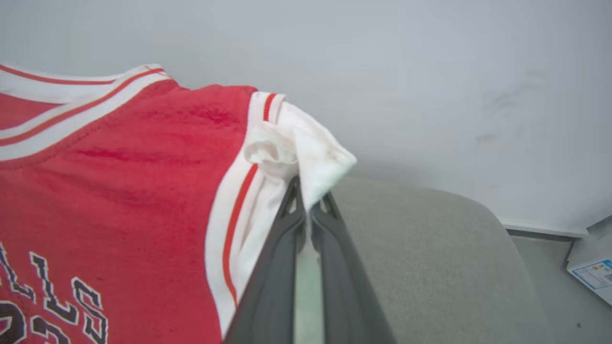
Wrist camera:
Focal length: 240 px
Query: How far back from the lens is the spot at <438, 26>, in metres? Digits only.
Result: 0.354
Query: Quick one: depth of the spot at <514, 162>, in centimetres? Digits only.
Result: 53.8
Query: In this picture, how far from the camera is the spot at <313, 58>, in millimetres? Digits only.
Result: 409
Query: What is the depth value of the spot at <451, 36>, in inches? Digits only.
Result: 14.3
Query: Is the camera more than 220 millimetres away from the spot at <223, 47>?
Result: yes
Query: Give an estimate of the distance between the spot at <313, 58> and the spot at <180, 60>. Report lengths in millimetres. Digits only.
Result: 248
